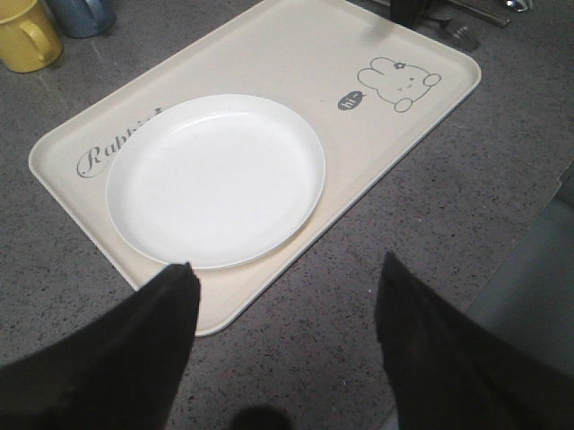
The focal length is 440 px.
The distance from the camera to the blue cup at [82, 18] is 50.9 cm.
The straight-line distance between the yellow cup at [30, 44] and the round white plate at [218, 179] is 27.2 cm.
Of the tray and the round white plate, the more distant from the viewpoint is the tray.
